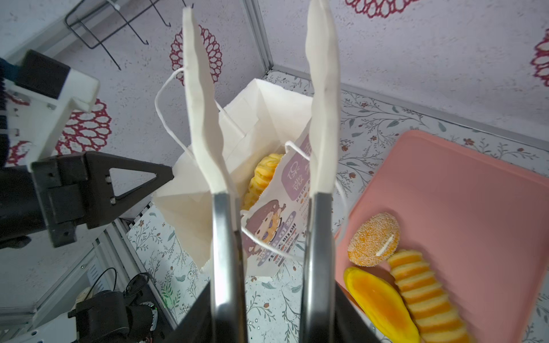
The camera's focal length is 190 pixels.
Q: How long is the sugar-crusted oval bun @ (376, 237), as best you can tell?
a) 11 cm b) 19 cm c) 6 cm d) 35 cm
A: a) 11 cm
Q: what depth is the pink tray at
a) 36 cm b) 62 cm
A: a) 36 cm
